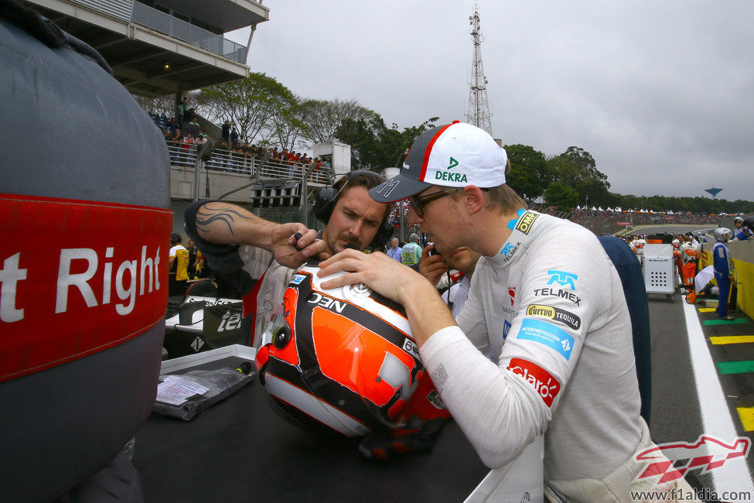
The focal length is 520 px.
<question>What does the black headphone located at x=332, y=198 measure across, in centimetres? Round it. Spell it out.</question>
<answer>nineteen centimetres</answer>
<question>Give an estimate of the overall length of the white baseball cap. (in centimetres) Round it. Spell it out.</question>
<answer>twenty-six centimetres</answer>
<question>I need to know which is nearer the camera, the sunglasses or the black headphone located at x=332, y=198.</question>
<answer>the sunglasses</answer>
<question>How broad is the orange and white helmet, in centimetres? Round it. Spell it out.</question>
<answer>twenty-five centimetres</answer>
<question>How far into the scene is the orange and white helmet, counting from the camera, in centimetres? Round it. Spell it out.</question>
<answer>eighty-one centimetres</answer>
